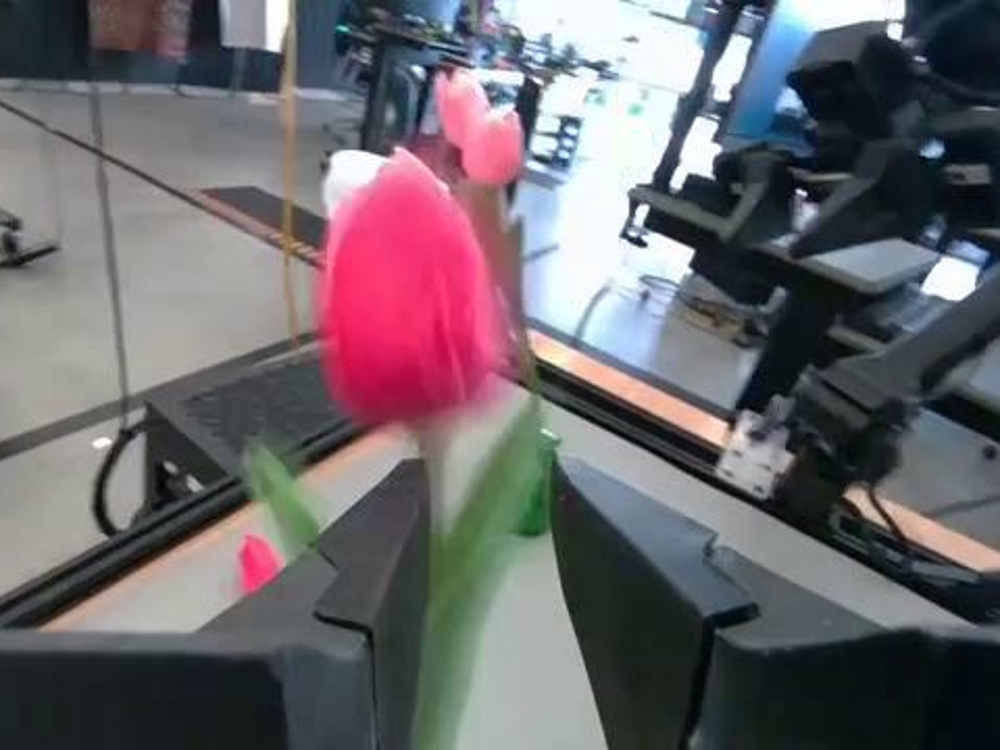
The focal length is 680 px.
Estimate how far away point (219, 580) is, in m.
0.445
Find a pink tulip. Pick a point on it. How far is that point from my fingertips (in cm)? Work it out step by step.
Where the fingertips would meet: at (487, 499), depth ~ 11.0 cm
Pink tulip: at (494, 138), depth ~ 38.8 cm
Ahead = object depth - fingertip depth = 38.8 - 11.0 = 27.8 cm
Right of the fingertips ~ 3.0 cm
Down from the fingertips ~ -15.9 cm
Straight-line distance = sqrt(ahead**2 + right**2 + down**2) = sqrt(27.8**2 + 3.0**2 + (-15.9)**2) = 32.2 cm
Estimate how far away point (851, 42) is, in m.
0.383
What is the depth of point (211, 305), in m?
2.670
